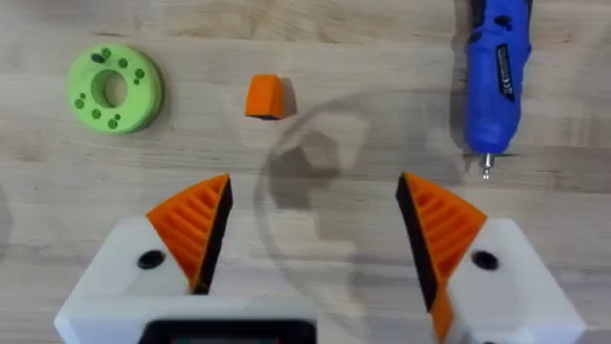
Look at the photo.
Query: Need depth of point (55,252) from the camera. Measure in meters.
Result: 0.385 meters.
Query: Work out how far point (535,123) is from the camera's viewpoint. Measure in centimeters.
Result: 35.2 centimeters.
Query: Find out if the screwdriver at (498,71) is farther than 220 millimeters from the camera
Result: Yep.
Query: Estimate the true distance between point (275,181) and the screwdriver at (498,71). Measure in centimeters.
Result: 23.3 centimeters.
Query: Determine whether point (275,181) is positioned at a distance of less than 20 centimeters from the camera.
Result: Nope.
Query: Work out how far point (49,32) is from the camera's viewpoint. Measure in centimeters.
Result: 36.2 centimeters.
